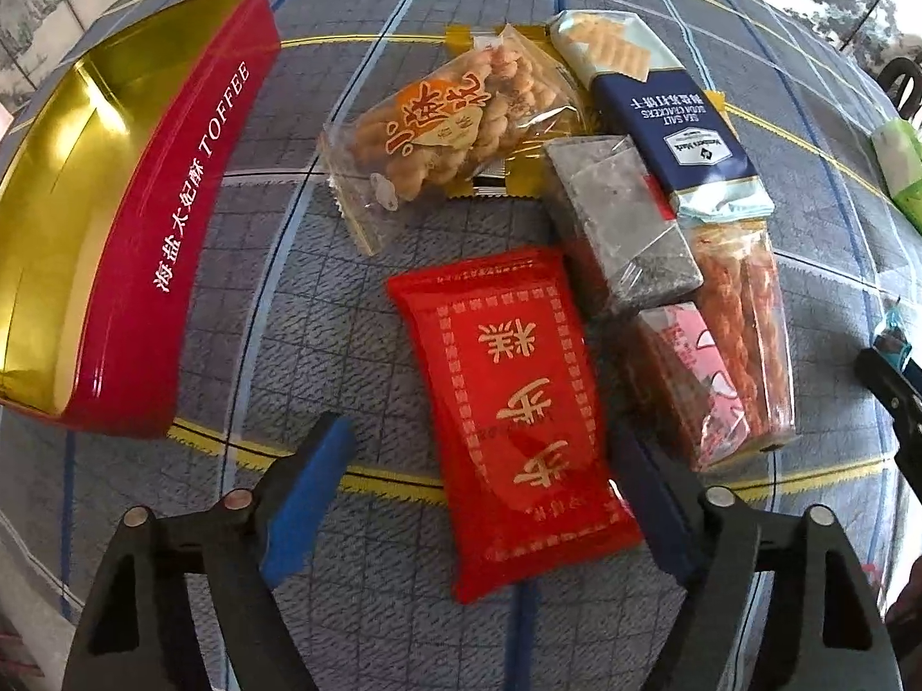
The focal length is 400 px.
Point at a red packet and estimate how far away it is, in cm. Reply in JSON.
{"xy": [493, 326], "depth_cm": 11.9}
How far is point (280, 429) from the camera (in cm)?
11.5
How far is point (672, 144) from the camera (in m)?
0.123
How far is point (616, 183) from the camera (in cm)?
12.1
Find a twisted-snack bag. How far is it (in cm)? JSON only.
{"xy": [739, 303], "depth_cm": 12.0}
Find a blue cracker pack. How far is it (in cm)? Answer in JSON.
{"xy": [643, 94], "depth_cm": 12.9}
